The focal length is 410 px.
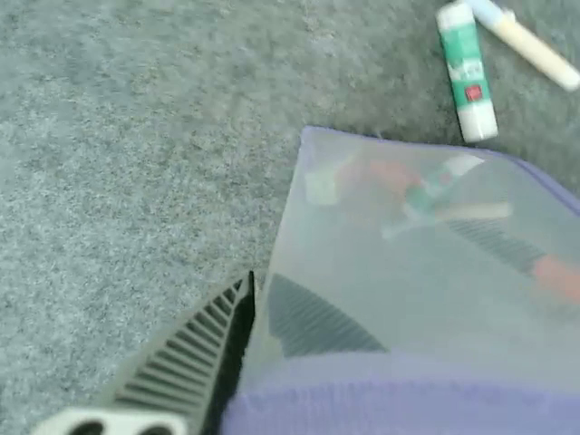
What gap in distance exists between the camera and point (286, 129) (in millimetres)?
239

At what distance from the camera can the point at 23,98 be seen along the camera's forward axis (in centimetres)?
22.0

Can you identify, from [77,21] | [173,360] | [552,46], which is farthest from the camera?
[552,46]

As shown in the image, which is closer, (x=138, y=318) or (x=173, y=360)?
(x=173, y=360)

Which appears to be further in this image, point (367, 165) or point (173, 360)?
point (367, 165)

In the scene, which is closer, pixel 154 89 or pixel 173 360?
pixel 173 360

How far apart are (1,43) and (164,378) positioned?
8.63 inches

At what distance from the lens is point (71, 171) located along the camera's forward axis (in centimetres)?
22.8

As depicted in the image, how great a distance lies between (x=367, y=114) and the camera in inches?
9.60

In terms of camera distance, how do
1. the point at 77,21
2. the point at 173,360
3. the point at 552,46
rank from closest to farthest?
the point at 173,360
the point at 77,21
the point at 552,46

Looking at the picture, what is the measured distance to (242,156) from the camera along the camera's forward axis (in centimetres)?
23.8

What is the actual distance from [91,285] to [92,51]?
130mm

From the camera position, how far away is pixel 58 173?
0.745 ft

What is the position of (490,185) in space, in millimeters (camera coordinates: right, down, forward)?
(125, -21, 255)

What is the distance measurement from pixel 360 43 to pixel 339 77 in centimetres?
2.3

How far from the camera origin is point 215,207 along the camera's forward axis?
24.0cm

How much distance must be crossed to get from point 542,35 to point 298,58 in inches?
6.00

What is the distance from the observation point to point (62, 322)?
23.7cm

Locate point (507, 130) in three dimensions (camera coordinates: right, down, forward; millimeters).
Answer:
(137, -55, 257)

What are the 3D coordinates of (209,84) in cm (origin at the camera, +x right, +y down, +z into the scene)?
(-4.4, -7.5, 23.0)

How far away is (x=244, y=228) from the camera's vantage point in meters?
0.244

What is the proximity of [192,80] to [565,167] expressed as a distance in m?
0.240

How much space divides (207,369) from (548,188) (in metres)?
0.255
